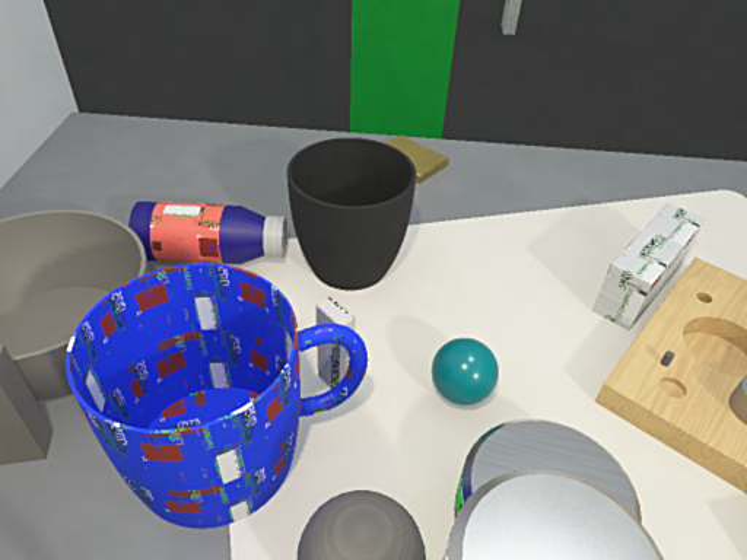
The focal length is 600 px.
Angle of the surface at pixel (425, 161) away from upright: 89°
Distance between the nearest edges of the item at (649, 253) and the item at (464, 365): 104 mm
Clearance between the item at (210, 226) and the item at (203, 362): 96 mm
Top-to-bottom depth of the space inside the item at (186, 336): 93 mm
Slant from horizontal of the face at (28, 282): 64°
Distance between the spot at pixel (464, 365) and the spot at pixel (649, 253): 164 mm
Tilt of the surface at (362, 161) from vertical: 2°
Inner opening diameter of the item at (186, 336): 96 mm
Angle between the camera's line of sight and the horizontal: 43°
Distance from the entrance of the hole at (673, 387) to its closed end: 4 mm
